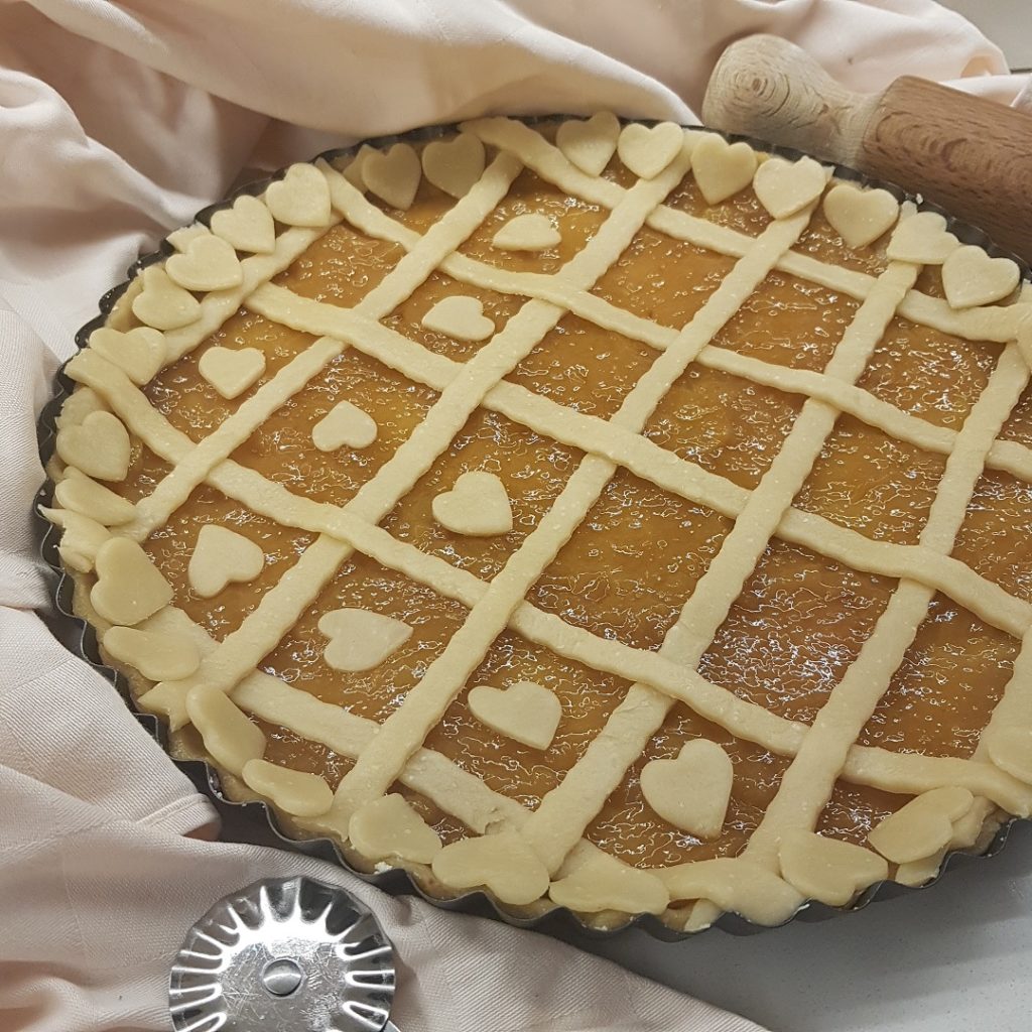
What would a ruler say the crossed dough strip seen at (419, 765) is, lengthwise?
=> 18.1cm
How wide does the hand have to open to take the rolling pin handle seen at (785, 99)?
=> 3.4cm
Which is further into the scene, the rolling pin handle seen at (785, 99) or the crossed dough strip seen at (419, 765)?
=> The rolling pin handle
